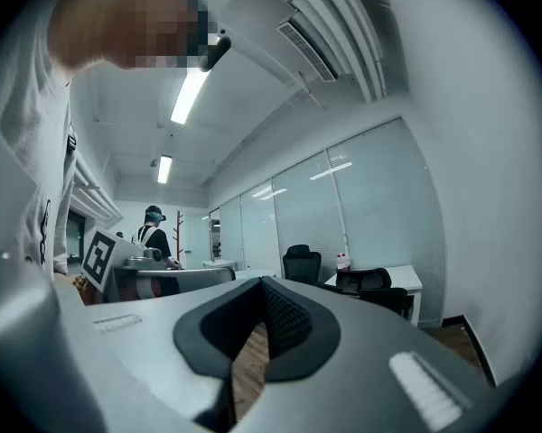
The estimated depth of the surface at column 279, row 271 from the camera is 2.35 meters.
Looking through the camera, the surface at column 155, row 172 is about 3.20 meters away.
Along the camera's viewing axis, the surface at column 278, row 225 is 2.43 meters out.
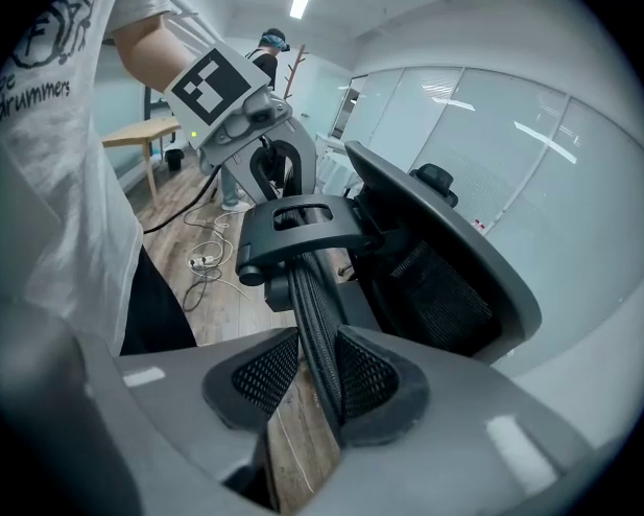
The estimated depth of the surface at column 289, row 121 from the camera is 0.15 meters.
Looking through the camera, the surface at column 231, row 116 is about 0.12 meters away.
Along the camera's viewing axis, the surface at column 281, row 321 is 1.03 meters out.
